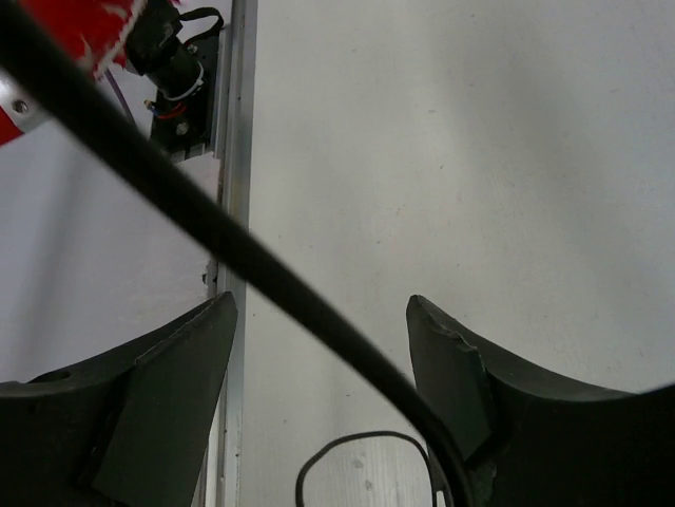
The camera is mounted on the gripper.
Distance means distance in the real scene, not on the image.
pixel [227, 117] to pixel [547, 130] dist	37 centimetres
pixel [372, 176] → pixel [460, 52] length	16 centimetres
closest between pixel [227, 117] and pixel [547, 130]	Pixel [547, 130]
pixel [44, 370] observed depth	45 centimetres
